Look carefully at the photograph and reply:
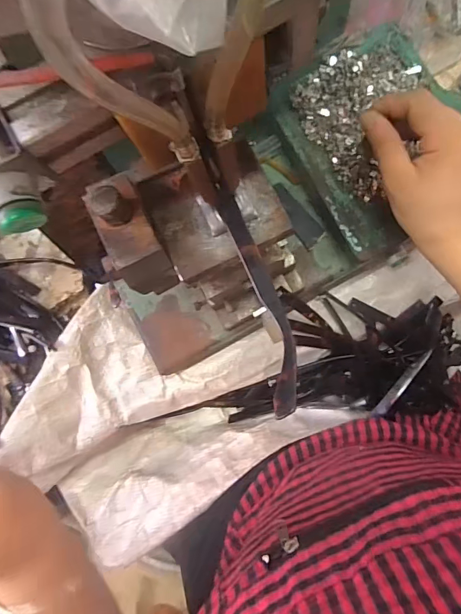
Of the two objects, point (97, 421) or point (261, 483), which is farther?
point (97, 421)

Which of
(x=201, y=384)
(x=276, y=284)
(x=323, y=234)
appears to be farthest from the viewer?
(x=201, y=384)

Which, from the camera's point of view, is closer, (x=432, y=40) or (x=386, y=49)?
(x=386, y=49)

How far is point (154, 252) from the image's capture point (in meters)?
0.26

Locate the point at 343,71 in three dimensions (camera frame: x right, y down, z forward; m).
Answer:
(0.112, -0.233, 0.399)

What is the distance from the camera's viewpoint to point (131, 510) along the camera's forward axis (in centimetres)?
50.0

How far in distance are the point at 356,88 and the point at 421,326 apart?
0.26 meters

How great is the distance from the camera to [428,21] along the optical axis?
471 millimetres

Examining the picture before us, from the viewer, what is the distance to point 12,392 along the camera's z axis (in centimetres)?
47.7

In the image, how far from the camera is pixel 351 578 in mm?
242

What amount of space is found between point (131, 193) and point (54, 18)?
17.6 centimetres

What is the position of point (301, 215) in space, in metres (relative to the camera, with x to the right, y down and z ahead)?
(0.074, -0.094, 0.417)

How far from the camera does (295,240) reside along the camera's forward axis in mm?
417

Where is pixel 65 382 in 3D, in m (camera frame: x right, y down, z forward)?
(-0.170, 0.080, 0.451)

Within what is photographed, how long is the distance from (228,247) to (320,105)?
23.1 centimetres

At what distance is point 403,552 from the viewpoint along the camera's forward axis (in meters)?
0.24

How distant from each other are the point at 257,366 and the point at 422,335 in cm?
19.5

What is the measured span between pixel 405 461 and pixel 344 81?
357 mm

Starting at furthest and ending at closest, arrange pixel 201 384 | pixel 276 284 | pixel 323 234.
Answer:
pixel 201 384 > pixel 323 234 > pixel 276 284

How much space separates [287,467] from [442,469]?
152 mm

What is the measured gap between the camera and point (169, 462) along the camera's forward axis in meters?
0.53

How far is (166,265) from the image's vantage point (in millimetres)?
265

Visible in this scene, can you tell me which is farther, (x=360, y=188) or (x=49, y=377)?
(x=49, y=377)
